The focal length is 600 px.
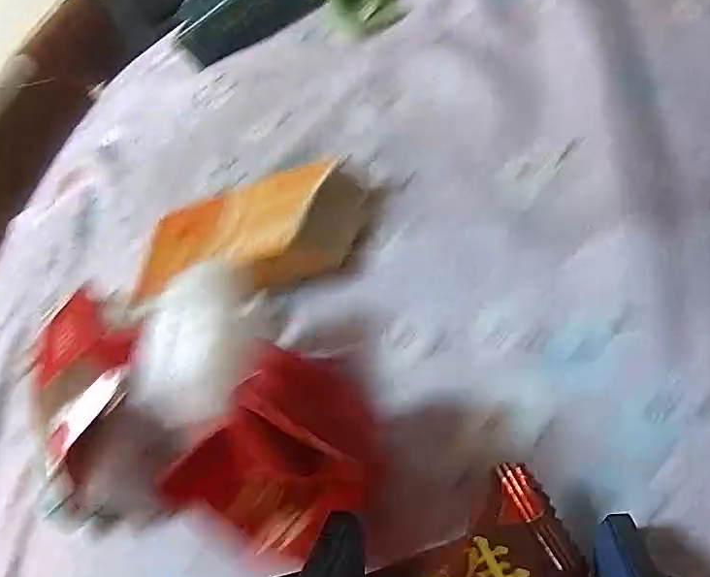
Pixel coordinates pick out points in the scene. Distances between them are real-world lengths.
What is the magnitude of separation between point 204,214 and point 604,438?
191 mm

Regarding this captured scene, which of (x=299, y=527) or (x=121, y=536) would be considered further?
(x=121, y=536)

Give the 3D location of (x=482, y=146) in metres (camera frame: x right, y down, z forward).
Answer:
(0.045, -0.053, 0.213)

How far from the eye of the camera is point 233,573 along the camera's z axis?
17.1 centimetres

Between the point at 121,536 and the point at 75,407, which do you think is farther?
the point at 121,536

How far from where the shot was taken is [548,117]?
0.659ft

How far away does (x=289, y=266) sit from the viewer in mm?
214

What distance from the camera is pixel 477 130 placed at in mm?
220

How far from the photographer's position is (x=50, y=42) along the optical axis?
1664 millimetres

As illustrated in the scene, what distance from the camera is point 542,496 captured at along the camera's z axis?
110mm

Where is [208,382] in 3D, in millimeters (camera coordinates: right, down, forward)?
(-44, 26, 171)

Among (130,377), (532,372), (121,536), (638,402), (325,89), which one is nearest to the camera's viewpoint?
(638,402)

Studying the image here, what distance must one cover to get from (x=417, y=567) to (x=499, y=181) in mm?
134

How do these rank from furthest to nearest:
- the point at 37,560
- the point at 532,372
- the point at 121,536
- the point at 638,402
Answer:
the point at 37,560 → the point at 121,536 → the point at 532,372 → the point at 638,402

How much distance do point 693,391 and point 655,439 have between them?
0.015 meters

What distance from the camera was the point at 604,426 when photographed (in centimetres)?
12.8

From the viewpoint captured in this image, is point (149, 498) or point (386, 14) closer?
point (149, 498)

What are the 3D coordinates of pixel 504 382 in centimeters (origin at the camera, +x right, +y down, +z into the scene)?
(3.9, 2.5, 15.2)

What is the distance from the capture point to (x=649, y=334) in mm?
134

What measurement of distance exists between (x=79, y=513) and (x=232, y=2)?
1.243ft

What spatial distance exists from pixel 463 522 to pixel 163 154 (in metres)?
0.379

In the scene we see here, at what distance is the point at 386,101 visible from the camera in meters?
0.272

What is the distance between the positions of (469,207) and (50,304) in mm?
348
